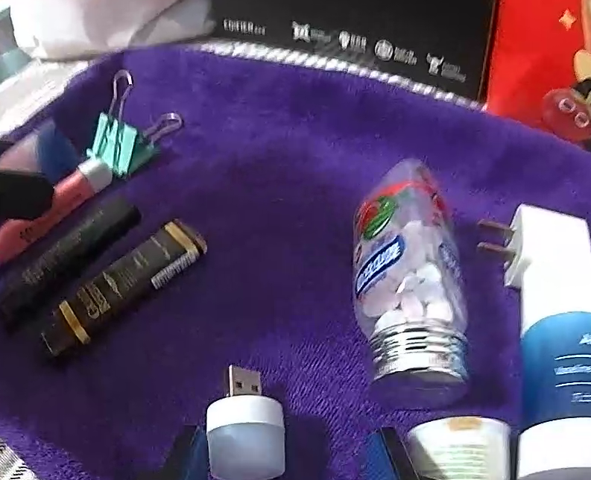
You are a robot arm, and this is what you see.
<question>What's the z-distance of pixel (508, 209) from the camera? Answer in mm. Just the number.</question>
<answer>189</answer>
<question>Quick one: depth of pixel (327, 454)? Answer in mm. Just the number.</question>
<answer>131</answer>
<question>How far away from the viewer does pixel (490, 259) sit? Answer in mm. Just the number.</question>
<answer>176</answer>
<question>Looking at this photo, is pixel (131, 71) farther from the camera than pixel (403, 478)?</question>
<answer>Yes.</answer>
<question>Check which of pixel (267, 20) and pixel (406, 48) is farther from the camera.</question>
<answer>pixel (267, 20)</answer>
